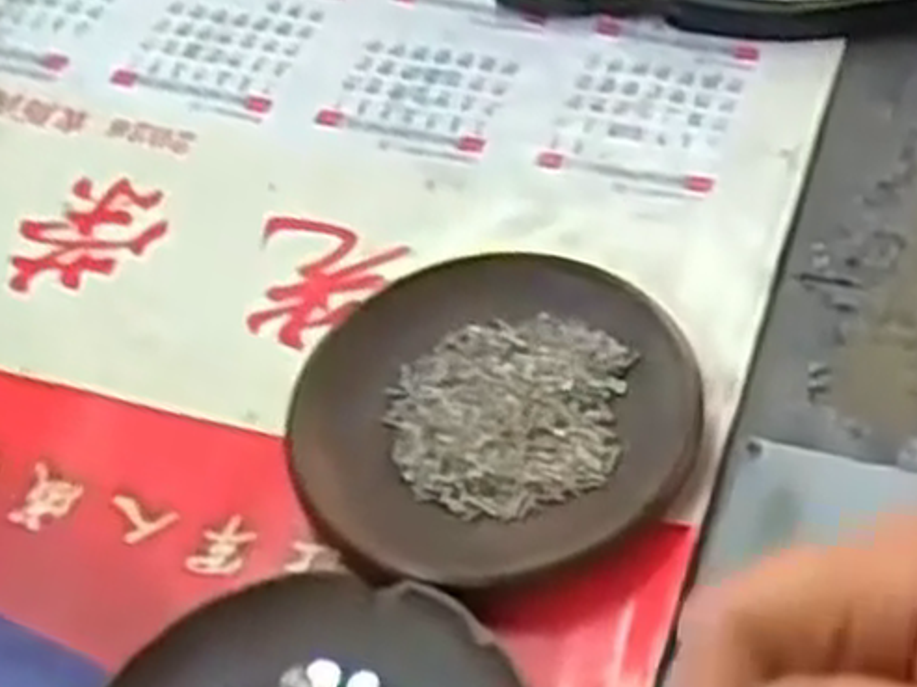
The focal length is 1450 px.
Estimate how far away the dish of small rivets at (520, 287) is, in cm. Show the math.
Endpoints: (286, 420), (704, 420)
Real span: about 12.0 cm
Apparent span = 704 - 286 = 418 px
Depth = focal length * real span / apparent span = 1450 * 12.0 / 418 = 41.6 cm
